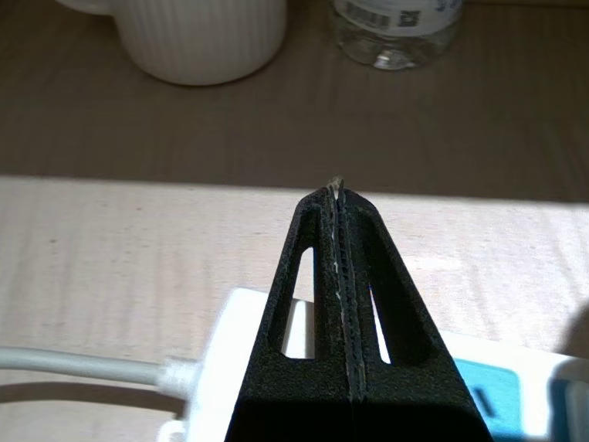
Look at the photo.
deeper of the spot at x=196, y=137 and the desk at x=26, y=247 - The spot at x=196, y=137
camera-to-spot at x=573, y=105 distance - 282 mm
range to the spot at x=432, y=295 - 205 mm
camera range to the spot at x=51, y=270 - 203 mm
